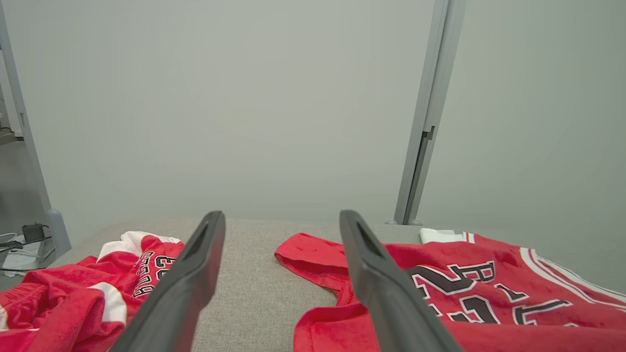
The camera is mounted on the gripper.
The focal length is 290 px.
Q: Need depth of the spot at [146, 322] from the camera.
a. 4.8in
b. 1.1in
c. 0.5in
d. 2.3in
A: d
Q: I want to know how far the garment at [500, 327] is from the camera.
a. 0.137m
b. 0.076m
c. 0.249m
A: c
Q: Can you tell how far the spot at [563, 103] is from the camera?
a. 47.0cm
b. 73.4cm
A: b
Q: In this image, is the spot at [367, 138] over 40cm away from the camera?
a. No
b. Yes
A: b
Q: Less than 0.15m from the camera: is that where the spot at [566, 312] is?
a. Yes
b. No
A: b
